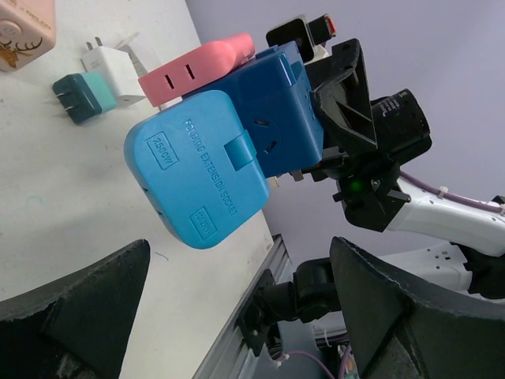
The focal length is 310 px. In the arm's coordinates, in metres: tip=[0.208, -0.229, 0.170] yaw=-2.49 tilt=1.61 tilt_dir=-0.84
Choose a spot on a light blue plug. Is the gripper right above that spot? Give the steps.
Light blue plug: pixel (197, 178)
Going straight down, the gripper lands at: (13, 314)
Error right in the image ~ -0.036 m (measured parallel to the ground, though from here the point appears right of the landing spot)
Error up in the image ~ 0.011 m
Image right, in the arm's axes = (cos(yaw), sin(yaw)) = (cos(-2.49), sin(-2.49)) = (-0.795, -0.606)
Image up, in the arm's axes = (-sin(yaw), cos(yaw)) = (0.606, -0.795)
Move = error right * image right + error up * image up = -0.036 * (-0.795, -0.606) + 0.011 * (0.606, -0.795) = (0.035, 0.013) m
Target = tip + move = (0.208, -0.229) + (0.035, 0.013) = (0.243, -0.216) m
Distance to move = sqrt(0.035**2 + 0.013**2) = 0.037 m
Lined up (within 0.02 m)? 0.037 >= 0.02, so no
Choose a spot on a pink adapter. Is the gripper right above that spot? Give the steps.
Pink adapter: pixel (197, 67)
Going straight down, the gripper lands at: (13, 314)
Error right in the image ~ -0.065 m (measured parallel to the ground, though from here the point appears right of the landing spot)
Error up in the image ~ 0.057 m
Image right, in the arm's axes = (cos(yaw), sin(yaw)) = (cos(-2.49), sin(-2.49)) = (-0.795, -0.606)
Image up, in the arm's axes = (-sin(yaw), cos(yaw)) = (0.606, -0.795)
Move = error right * image right + error up * image up = -0.065 * (-0.795, -0.606) + 0.057 * (0.606, -0.795) = (0.086, -0.006) m
Target = tip + move = (0.208, -0.229) + (0.086, -0.006) = (0.294, -0.235) m
Distance to move = sqrt(0.086**2 + (-0.006)**2) = 0.086 m
Lined up (within 0.02 m)? 0.086 >= 0.02, so no
